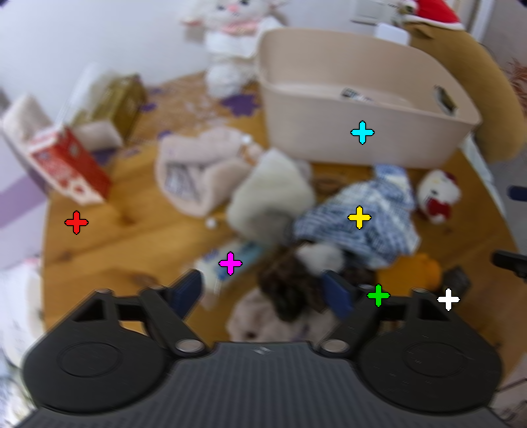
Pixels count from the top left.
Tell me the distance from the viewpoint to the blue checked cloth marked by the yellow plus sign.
about 7.9 inches
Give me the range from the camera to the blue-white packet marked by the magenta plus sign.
about 9.3 inches
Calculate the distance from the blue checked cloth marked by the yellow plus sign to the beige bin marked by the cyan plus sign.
about 4.0 inches
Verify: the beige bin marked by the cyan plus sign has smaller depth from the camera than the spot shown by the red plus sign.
yes
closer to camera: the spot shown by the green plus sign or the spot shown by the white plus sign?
the spot shown by the green plus sign
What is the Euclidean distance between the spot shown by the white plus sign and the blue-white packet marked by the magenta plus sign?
about 9.4 inches
